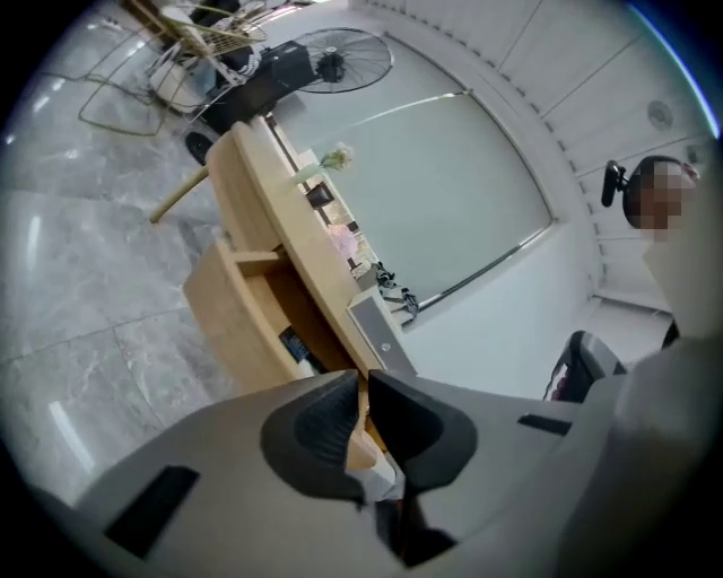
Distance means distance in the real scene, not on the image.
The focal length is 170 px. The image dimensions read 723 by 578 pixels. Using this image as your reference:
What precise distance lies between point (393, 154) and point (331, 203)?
675 mm

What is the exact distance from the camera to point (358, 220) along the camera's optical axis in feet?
4.249

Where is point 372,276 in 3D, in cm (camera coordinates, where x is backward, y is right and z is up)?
(-116.4, 5.7, 9.7)

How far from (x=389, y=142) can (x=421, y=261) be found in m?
1.061

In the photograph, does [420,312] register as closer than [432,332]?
No

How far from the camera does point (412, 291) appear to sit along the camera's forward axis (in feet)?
4.490

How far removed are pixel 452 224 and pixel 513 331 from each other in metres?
1.054

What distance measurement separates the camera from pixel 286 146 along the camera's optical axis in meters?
1.227

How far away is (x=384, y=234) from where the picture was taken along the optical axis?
1.303 meters

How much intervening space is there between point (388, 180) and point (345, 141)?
528mm

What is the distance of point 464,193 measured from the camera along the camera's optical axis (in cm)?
120.3

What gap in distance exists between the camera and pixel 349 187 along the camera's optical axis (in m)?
1.254

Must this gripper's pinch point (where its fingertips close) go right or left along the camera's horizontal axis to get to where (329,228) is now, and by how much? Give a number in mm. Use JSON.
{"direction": "left", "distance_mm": 265}

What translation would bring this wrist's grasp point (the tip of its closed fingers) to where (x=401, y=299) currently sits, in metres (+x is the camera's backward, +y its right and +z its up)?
(-1.064, 0.256, -0.015)

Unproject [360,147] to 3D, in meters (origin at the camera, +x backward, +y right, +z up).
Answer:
(-1.191, -0.026, 1.208)

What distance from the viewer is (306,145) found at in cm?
120.2

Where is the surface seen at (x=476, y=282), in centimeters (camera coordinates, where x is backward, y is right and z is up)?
(-124.8, 91.7, 6.0)

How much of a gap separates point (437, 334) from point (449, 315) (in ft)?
0.544

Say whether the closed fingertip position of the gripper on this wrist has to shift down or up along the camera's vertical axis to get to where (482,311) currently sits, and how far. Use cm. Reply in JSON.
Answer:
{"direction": "down", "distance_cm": 10.7}

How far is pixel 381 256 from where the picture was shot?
1.336 metres

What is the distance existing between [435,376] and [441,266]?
35.43 inches

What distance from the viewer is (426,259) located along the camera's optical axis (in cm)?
131.7

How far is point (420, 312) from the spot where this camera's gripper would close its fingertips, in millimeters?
1363
